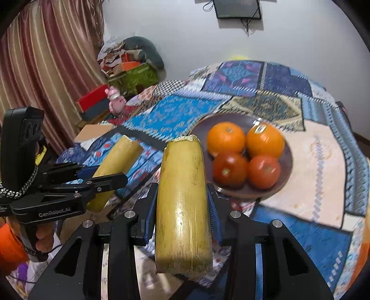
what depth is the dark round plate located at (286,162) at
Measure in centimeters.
~19.4 cm
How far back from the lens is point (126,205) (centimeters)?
~19.4 cm
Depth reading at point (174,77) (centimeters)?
~155.5 cm
